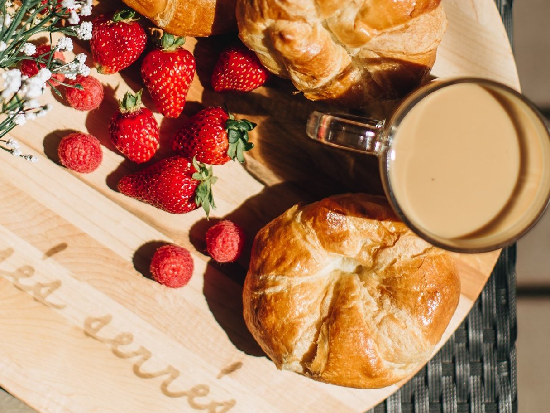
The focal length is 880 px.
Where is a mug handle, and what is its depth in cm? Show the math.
Pixel: (346, 132)
Endpoints: (306, 124), (381, 138)
Size in the image = sqrt((381 - 306)^2 + (138 - 124)^2) = 76 px
True size ≈ 3.6 cm
Distance from the camera = focal length * true size / size in the image = 880 * 3.6 / 76 = 41.7 cm
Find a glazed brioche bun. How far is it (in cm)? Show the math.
Pixel: (347, 293)
Endpoints: (249, 268), (450, 317)
Size in the image = sqrt((450 - 249)^2 + (317 - 268)^2) = 207 px
True size ≈ 9.9 cm
Distance from the camera = focal length * true size / size in the image = 880 * 9.9 / 207 = 42.1 cm
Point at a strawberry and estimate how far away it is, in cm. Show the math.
Pixel: (172, 185)
Endpoints: (118, 182), (210, 187)
Size in the image = sqrt((210 - 118)^2 + (187 - 182)^2) = 92 px
True size ≈ 4.7 cm
Distance from the camera = focal length * true size / size in the image = 880 * 4.7 / 92 = 45.0 cm
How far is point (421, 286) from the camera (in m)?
0.413
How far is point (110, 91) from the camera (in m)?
0.458
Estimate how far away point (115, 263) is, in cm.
45.2
